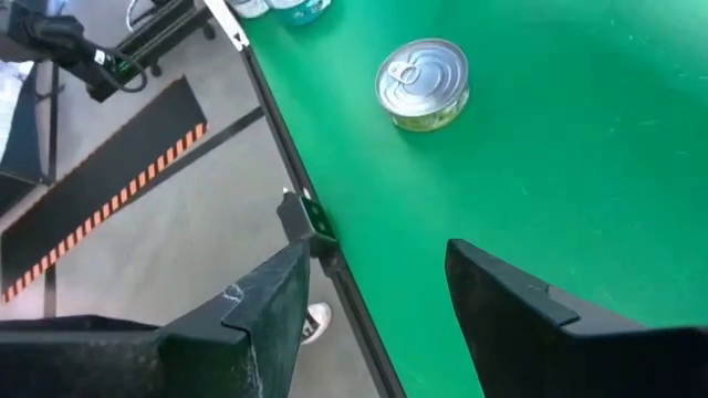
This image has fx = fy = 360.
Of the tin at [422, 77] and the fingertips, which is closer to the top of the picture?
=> the tin at [422, 77]
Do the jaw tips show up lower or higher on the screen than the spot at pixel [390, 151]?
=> lower
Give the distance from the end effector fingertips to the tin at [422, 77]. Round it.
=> 10 inches
